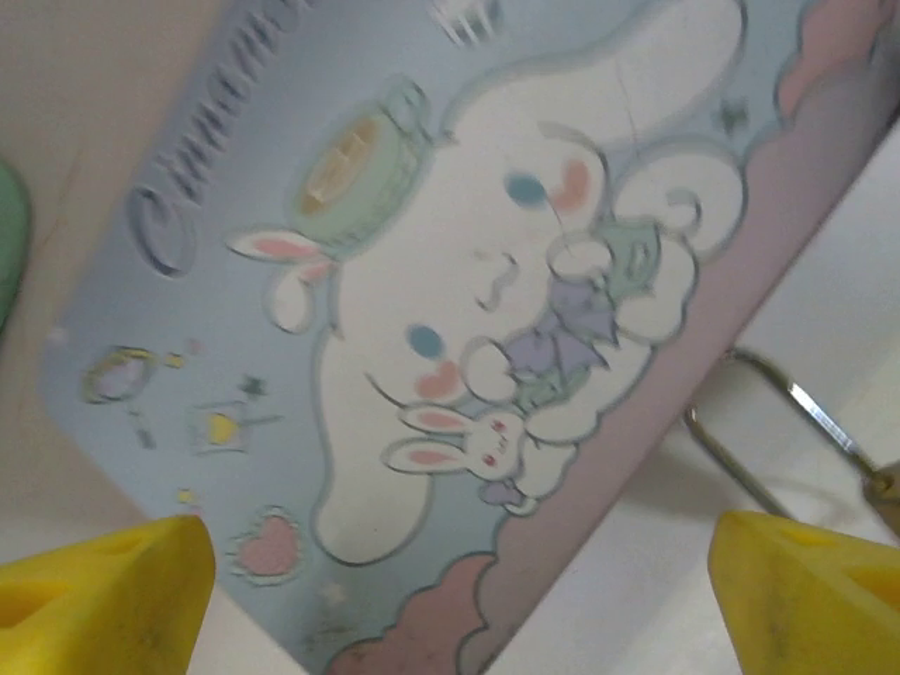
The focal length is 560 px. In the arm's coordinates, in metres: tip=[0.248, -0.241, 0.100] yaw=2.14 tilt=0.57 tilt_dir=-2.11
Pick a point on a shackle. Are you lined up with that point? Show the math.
Shackle: at (760, 423)
Where the gripper would land: (475, 524)
Gap right in the image ~ 0.065 m
Gap up in the image ~ 0.012 m
Image right, in the arm's axes = (cos(yaw), sin(yaw)) = (cos(2.14), sin(2.14)) = (-0.539, 0.842)
Image up, in the arm's axes = (-sin(yaw), cos(yaw)) = (-0.842, -0.539)
Move = gap right * image right + gap up * image up = 0.065 * (-0.539, 0.842) + 0.012 * (-0.842, -0.539) = (-0.045, 0.048) m
New position = tip + move = (0.248, -0.241) + (-0.045, 0.048) = (0.203, -0.193) m
Length of the move = sqrt((-0.045)**2 + 0.048**2) = 0.066 m
Lined up (within 0.02 m)? 0.066 >= 0.02, so no
